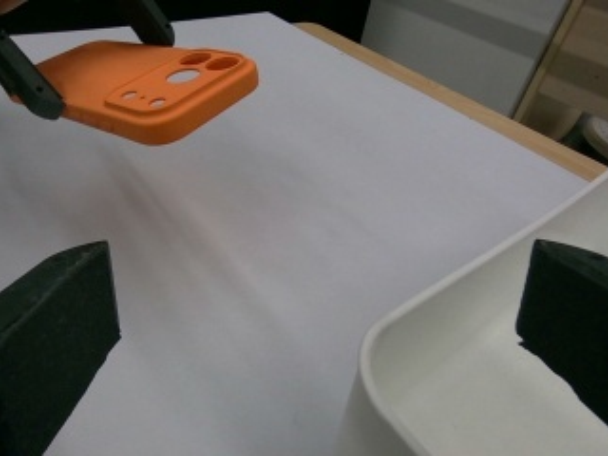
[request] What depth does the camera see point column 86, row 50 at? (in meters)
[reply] About 0.243 meters.
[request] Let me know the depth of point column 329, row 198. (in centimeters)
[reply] It's roughly 32.5 centimeters from the lens.
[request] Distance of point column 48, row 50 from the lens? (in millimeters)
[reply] The depth is 469 millimeters.
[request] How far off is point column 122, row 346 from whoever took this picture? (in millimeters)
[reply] 208 millimeters, roughly.
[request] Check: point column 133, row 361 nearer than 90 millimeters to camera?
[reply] No
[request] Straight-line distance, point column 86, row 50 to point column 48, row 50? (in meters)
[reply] My estimate is 0.300 meters.
